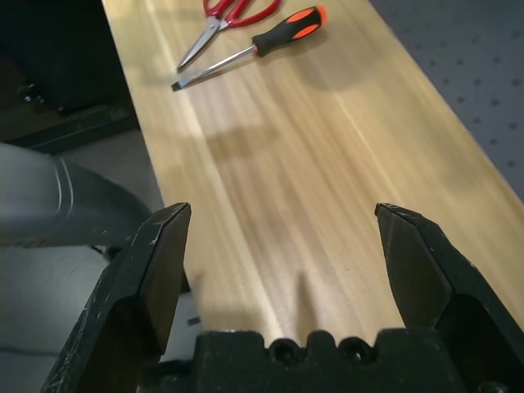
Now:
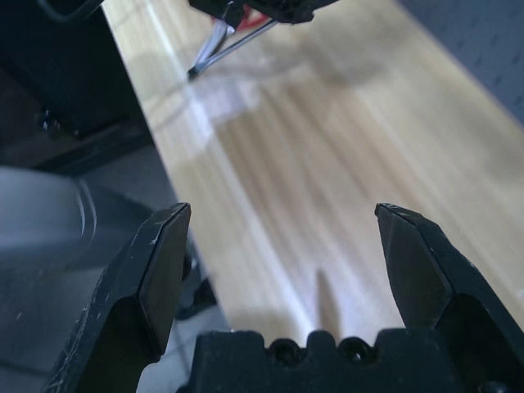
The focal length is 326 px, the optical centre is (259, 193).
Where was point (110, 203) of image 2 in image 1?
[89, 183]
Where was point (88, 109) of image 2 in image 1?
[74, 86]
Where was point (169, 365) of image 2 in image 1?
hidden
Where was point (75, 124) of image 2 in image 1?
[59, 100]
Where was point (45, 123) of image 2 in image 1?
[28, 96]
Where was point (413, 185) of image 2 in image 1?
[375, 190]
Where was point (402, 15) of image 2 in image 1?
[383, 29]
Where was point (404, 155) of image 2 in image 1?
[370, 161]
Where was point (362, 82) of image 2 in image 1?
[339, 89]
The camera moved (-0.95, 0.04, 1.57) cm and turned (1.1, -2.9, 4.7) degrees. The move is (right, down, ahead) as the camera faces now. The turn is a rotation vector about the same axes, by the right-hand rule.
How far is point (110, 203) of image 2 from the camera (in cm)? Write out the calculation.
In image 1: (89, 183)
Lens distortion: small
Corrected for the turn = (89, 183) rotated by (-1.1, 2.9, -4.7) degrees = (109, 202)
Shift in x = 109 − 110 = -1 px, too small to triangulate
Estimated depth ≈ 36.8 cm
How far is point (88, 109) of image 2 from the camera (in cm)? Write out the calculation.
In image 1: (74, 86)
Lens distortion: small
Corrected for the turn = (74, 86) rotated by (-1.1, 2.9, -4.7) degrees = (89, 110)
Shift in x = 89 − 88 = 1 px, too small to triangulate
Estimated depth ≈ 94.8 cm
